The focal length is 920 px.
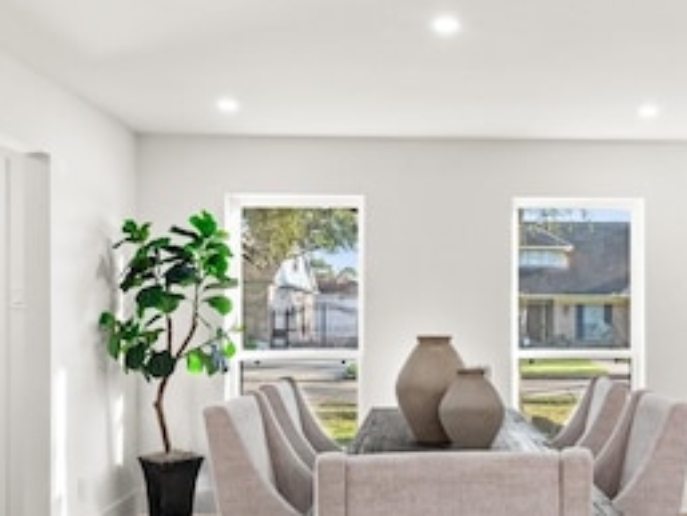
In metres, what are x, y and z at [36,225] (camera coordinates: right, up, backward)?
(-1.50, 0.15, -4.83)

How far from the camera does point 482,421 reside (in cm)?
301

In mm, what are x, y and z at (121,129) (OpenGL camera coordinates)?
(-1334, 773, -5943)

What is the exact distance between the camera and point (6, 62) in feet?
14.6

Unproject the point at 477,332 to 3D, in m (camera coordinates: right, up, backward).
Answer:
(0.88, -0.49, -5.93)

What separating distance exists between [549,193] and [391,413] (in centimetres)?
220

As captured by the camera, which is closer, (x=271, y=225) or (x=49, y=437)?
(x=49, y=437)

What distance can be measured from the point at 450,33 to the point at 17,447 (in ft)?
10.5

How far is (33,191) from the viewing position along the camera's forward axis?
4.86m

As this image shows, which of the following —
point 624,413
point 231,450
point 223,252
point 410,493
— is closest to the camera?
point 410,493

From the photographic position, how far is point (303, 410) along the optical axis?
443 centimetres

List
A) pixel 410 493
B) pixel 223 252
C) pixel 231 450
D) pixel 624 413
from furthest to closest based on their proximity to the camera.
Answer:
pixel 223 252
pixel 624 413
pixel 231 450
pixel 410 493

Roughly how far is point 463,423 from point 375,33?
1754mm

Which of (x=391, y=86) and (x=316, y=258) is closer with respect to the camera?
(x=391, y=86)

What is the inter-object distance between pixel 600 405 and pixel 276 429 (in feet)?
4.65

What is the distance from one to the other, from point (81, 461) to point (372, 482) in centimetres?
382

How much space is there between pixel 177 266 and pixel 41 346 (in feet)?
3.57

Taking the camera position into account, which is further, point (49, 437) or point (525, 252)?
point (525, 252)

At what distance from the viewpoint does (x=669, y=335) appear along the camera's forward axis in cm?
584

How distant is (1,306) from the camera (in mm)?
5325

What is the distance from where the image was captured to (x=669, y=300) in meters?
5.86

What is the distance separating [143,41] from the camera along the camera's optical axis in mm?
4192

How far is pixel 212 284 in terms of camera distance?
573 centimetres
